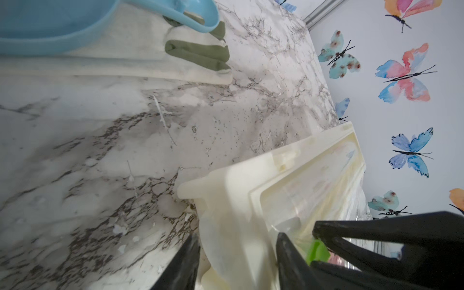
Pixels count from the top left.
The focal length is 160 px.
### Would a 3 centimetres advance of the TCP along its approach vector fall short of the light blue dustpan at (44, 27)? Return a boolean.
True

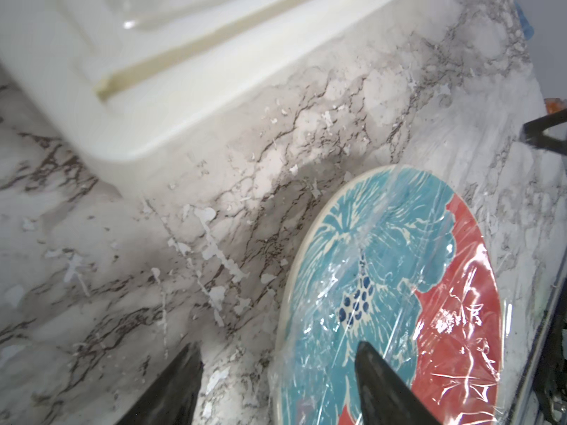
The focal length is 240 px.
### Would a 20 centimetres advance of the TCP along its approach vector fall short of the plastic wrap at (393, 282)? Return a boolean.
False

